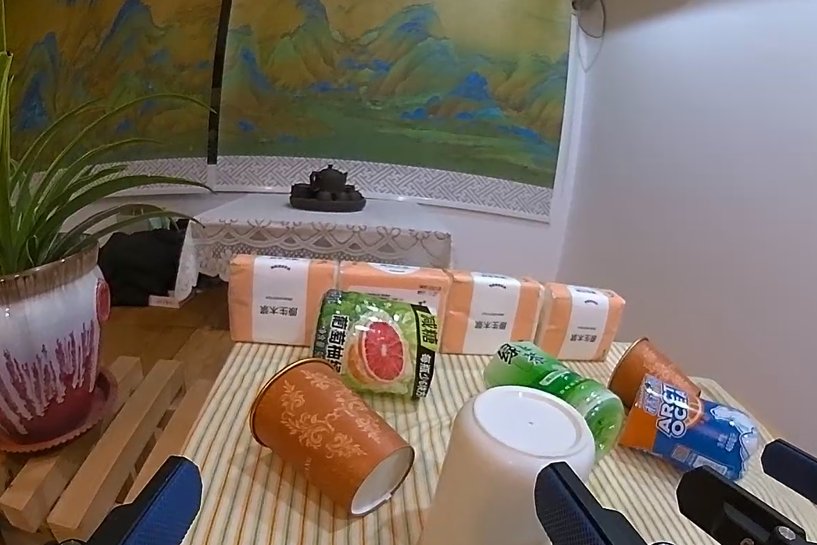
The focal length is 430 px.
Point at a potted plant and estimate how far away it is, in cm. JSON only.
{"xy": [20, 350], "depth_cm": 21.6}
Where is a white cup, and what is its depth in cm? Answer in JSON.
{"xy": [506, 489], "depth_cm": 16.2}
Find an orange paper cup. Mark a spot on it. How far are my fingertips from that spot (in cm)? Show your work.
Where the fingertips would meet: pixel (368, 447), depth ≈ 13.1 cm
Orange paper cup: pixel (329, 430), depth ≈ 23.2 cm
Ahead = object depth - fingertip depth = 23.2 - 13.1 = 10.1 cm
Right of the fingertips ≈ -2.2 cm
Down from the fingertips ≈ 1.7 cm
Straight-line distance = sqrt(ahead^2 + right^2 + down^2) = sqrt(10.1^2 + (-2.2)^2 + 1.7^2) = 10.5 cm
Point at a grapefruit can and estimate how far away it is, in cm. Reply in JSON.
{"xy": [378, 347], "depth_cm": 32.8}
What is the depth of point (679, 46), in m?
0.871
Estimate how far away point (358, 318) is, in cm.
33.1
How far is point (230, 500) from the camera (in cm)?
24.1
